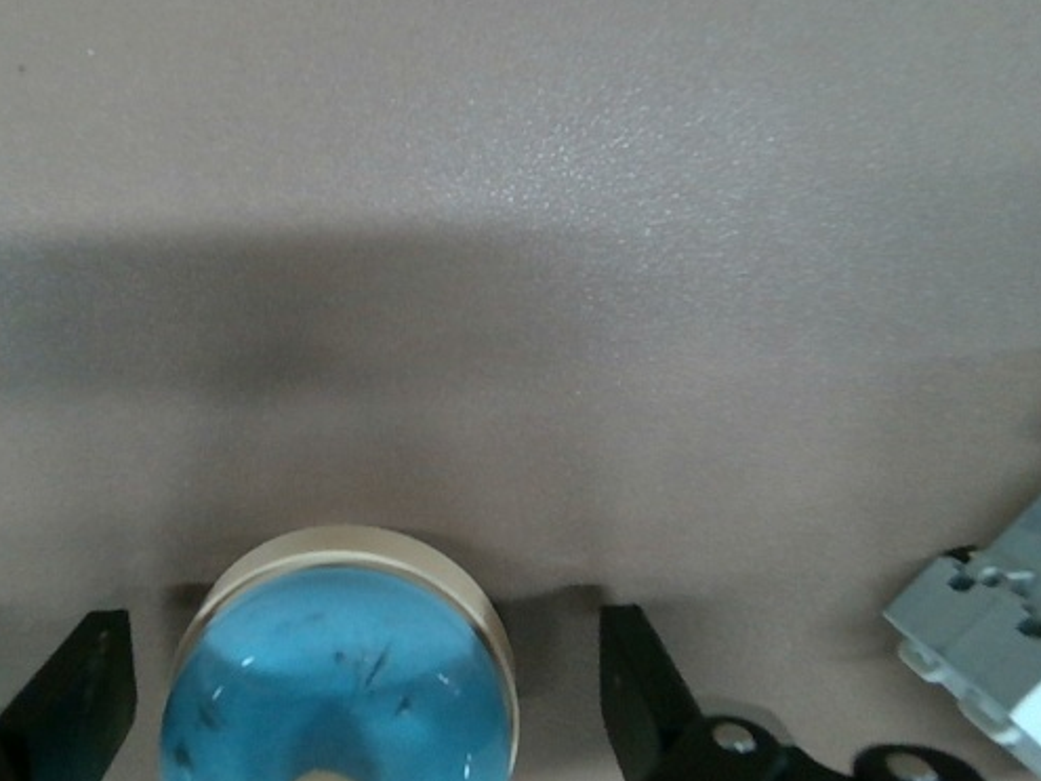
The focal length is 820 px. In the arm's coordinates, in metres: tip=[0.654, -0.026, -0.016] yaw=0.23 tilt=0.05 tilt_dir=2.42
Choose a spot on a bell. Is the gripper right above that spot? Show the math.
Bell: at (341, 704)
Where the gripper would land: (365, 623)
Offset right in the image ≈ 0.001 m
Offset up in the image ≈ 0.007 m (measured in the arm's xy plane; from this camera angle, the point appears below the landing spot)
Image right, in the arm's axes = (cos(yaw), sin(yaw)) = (cos(0.23), sin(0.23)) = (0.974, 0.228)
Image up, in the arm's axes = (-sin(yaw), cos(yaw)) = (-0.228, 0.974)
Move = offset right × image right + offset up × image up = 0.001 × (0.974, 0.228) + 0.007 × (-0.228, 0.974) = (-0.001, 0.007) m
Goal = tip + move = (0.654, -0.026) + (-0.001, 0.007) = (0.653, -0.019) m
Distance to move = √((-0.001)² + 0.007²) = 0.007 m
Lined up (within 0.02 m)? 0.007 < 0.02, so yes
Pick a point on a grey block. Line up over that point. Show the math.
Grey block: at (1004, 630)
Where the gripper would land: (365, 623)
Offset right in the image ≈ 0.105 m
Offset up in the image ≈ 0.012 m
Image right, in the arm's axes = (cos(yaw), sin(yaw)) = (cos(0.23), sin(0.23)) = (0.974, 0.228)
Image up, in the arm's axes = (-sin(yaw), cos(yaw)) = (-0.228, 0.974)
Move = offset right × image right + offset up × image up = 0.105 × (0.974, 0.228) + 0.012 × (-0.228, 0.974) = (0.100, 0.036) m
Goal = tip + move = (0.654, -0.026) + (0.100, 0.036) = (0.754, 0.010) m
Distance to move = √(0.100² + 0.036²) = 0.106 m
Lined up before the move (within 0.02 m)? 0.106 ≥ 0.02, so no
